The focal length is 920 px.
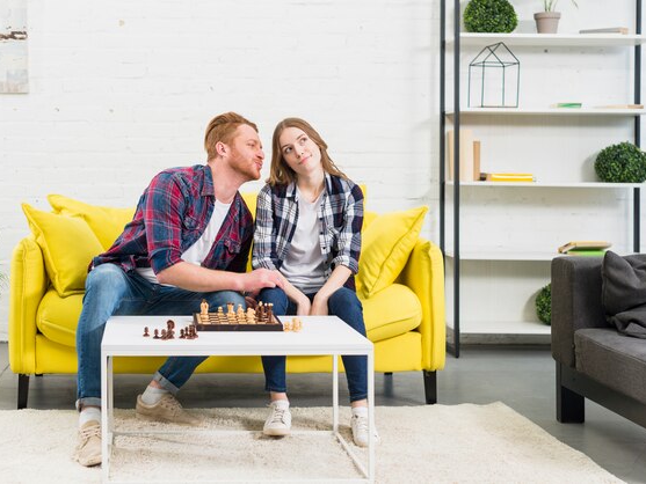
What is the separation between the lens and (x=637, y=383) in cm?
245

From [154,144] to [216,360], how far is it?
177cm

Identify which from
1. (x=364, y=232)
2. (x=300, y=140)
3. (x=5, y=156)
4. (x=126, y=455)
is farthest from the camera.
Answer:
(x=5, y=156)

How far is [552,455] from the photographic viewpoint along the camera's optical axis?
2.61 meters

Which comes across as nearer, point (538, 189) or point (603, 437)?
point (603, 437)

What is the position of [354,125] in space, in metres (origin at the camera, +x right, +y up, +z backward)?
(0.16, 0.59, -4.68)

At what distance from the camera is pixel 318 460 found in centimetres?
255

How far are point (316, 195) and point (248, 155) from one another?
0.33 meters

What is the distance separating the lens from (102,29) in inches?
179

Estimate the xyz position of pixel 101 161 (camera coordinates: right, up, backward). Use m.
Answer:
(-1.10, 0.40, -4.59)

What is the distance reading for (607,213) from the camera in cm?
483

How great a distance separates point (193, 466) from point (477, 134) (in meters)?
2.80

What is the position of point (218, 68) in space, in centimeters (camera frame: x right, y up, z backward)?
(-52, 87, -462)

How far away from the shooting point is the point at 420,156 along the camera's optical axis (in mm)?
4716

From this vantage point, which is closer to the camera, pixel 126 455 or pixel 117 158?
pixel 126 455

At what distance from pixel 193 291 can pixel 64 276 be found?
54 centimetres

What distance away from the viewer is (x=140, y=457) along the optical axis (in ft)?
8.32

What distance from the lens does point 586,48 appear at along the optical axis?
188 inches

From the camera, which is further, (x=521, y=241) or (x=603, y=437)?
(x=521, y=241)

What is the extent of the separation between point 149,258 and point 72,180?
181cm

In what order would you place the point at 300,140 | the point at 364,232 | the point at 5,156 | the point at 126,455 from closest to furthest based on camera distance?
the point at 126,455
the point at 300,140
the point at 364,232
the point at 5,156

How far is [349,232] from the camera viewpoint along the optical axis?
3104 millimetres

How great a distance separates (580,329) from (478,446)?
52 cm
